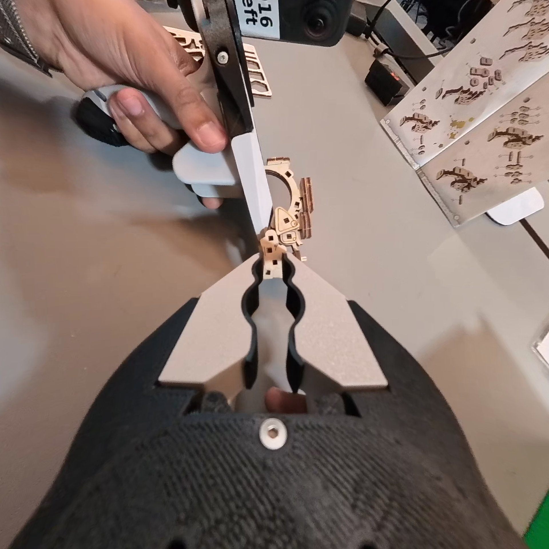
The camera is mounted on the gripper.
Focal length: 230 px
Which has more distance from the camera: the spot at pixel <194, 69> or the spot at pixel <423, 43>?
=> the spot at pixel <423, 43>
Please report the distance between the lens and the spot at pixel <180, 191>.
=> 19.0 centimeters
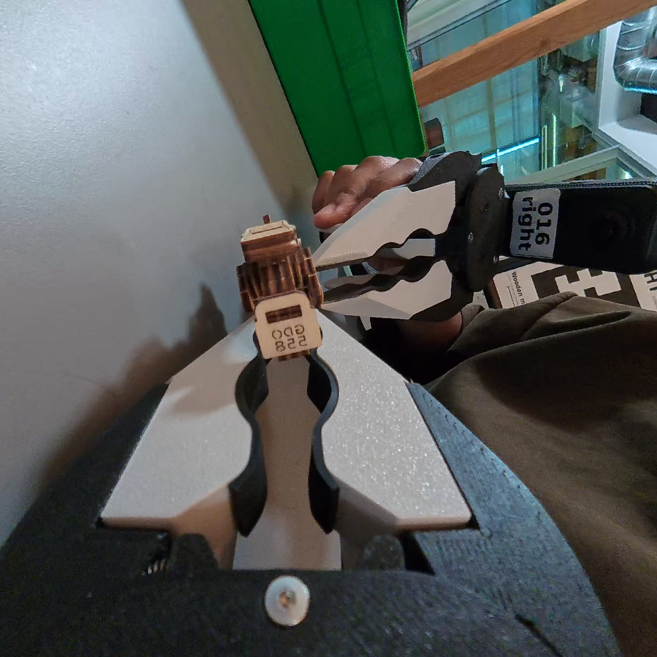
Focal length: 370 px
Which has more distance from the camera: the spot at pixel <565, 15> or the spot at pixel <102, 253>?
=> the spot at pixel <565, 15>
Please report the distance between the lens and the spot at pixel <176, 178>.
=> 15.5 centimeters
